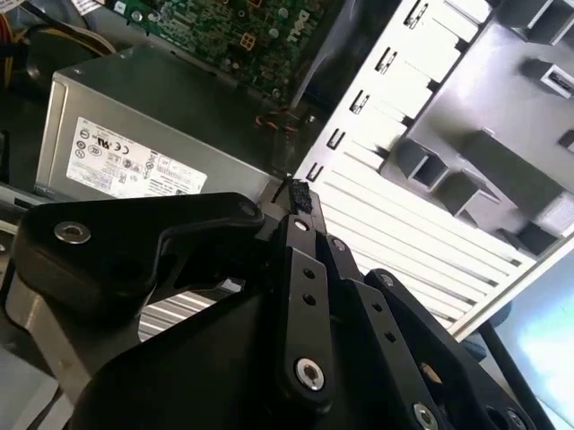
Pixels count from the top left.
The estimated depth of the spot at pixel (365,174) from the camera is 38.5 cm.
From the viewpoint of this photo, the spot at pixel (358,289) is 9.4 cm away.
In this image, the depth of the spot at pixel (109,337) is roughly 6.6 cm.
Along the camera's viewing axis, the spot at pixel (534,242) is 39.9 cm out.
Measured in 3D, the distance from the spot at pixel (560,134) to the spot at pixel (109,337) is 43.4 cm.
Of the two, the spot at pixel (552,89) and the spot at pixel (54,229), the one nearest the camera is the spot at pixel (54,229).
